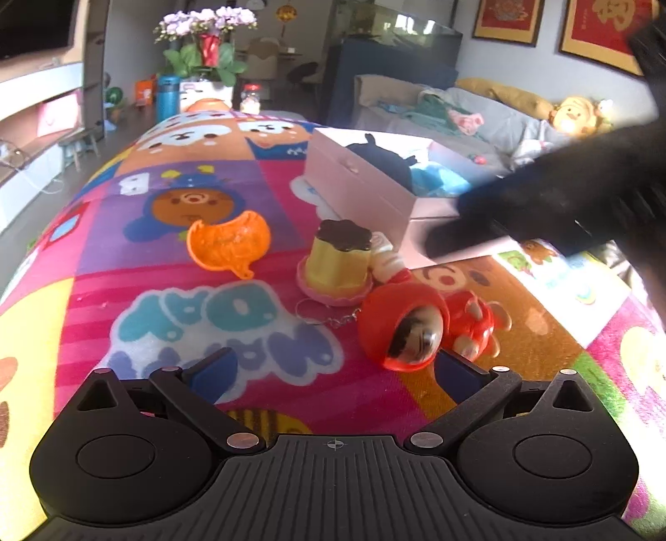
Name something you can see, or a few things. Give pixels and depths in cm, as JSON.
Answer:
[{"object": "open pink box", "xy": [363, 187], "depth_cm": 26.7}, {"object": "flower pot", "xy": [208, 60], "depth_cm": 91.4}, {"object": "yellow pudding toy", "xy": [336, 262], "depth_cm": 19.5}, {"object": "sofa", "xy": [505, 117], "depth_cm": 142.2}, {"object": "small white-and-red toy", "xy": [385, 256], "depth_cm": 21.0}, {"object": "orange translucent toy", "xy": [227, 243], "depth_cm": 20.7}]

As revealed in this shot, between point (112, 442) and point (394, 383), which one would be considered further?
point (394, 383)

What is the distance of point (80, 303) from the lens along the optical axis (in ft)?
0.51

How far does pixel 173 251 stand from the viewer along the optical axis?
221mm

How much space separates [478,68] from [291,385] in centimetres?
251.4

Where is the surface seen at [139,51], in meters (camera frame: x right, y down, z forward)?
(-2.197, -2.534, 2.305)

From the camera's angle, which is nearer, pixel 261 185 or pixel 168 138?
pixel 261 185

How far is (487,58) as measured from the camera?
5.431ft

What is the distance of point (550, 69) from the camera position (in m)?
1.21

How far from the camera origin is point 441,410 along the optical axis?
0.16 metres

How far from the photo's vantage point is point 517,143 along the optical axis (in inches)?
53.77

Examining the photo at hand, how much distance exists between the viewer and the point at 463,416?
0.07 meters

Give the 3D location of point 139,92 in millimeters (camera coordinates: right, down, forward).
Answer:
(-2360, -2231, 2745)

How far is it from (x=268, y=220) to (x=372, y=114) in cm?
171.0

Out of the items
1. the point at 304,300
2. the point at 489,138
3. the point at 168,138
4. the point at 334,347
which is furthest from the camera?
the point at 489,138

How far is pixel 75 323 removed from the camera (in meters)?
0.14

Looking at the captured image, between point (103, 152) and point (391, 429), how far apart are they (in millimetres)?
2488

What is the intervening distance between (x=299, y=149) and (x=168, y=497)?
1.525 feet
